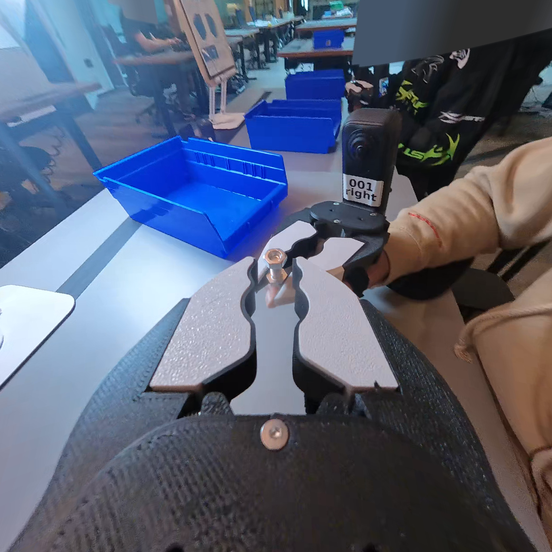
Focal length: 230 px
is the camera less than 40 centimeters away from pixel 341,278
yes
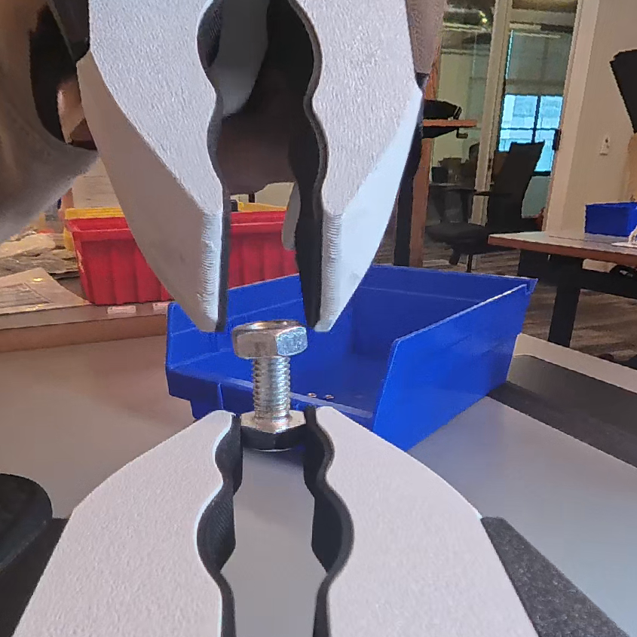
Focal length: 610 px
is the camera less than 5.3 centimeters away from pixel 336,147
no
